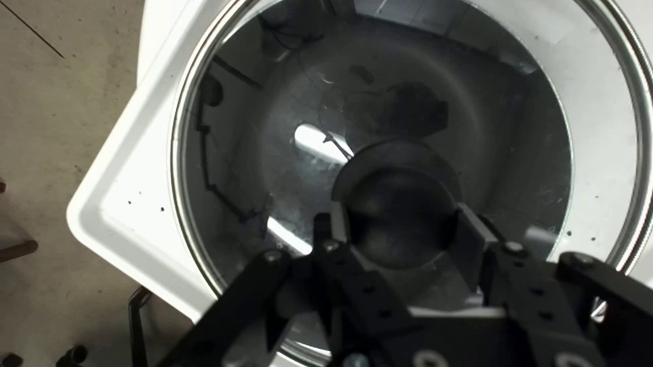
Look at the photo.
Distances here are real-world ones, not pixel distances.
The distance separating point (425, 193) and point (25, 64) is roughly 139 centimetres.
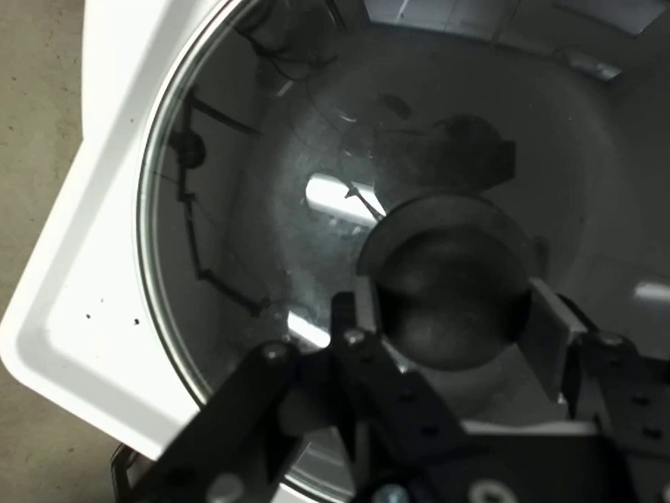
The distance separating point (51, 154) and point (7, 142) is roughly 10 centimetres.
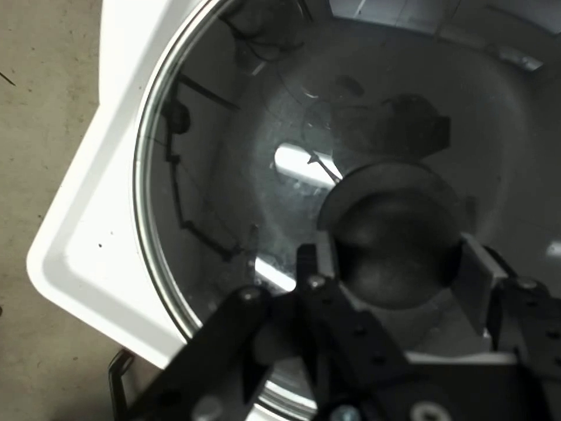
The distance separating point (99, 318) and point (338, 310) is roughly 33 centimetres.
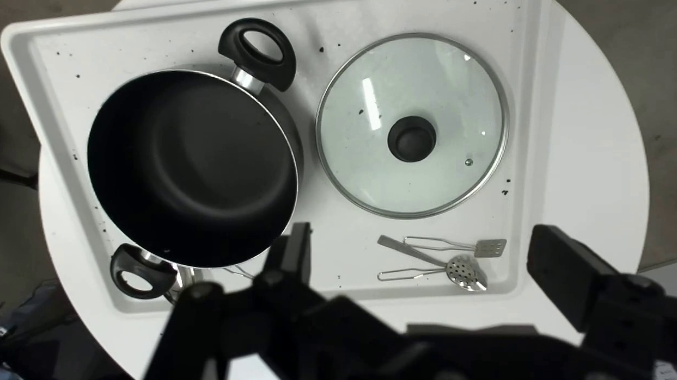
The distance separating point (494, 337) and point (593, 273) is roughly 5 centimetres.
